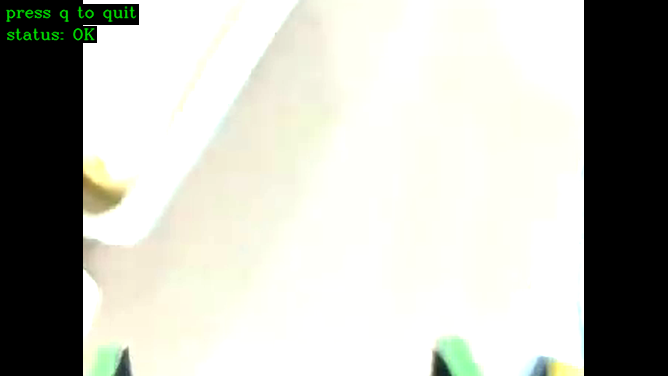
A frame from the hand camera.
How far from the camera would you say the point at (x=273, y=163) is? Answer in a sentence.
Its depth is about 15.8 inches.

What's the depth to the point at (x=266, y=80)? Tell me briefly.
Roughly 16.0 inches.

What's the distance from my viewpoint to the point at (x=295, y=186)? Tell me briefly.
16.0 inches, roughly.

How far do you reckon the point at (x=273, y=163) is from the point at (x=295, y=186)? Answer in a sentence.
They're about 1.0 inches apart.

